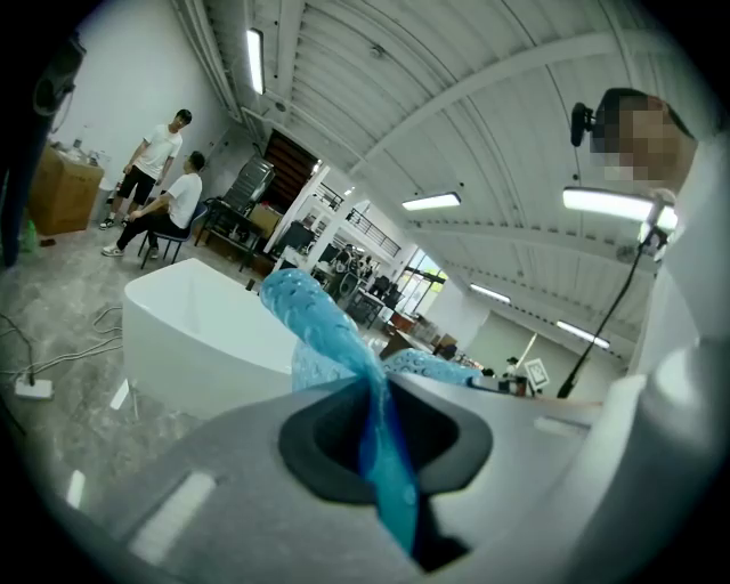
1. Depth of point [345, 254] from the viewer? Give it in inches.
The depth is 159.1 inches.
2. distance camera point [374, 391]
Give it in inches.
The camera is 3.7 inches from point [374, 391].
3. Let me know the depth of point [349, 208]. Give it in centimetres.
About 432.2 centimetres.
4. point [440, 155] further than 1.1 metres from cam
yes
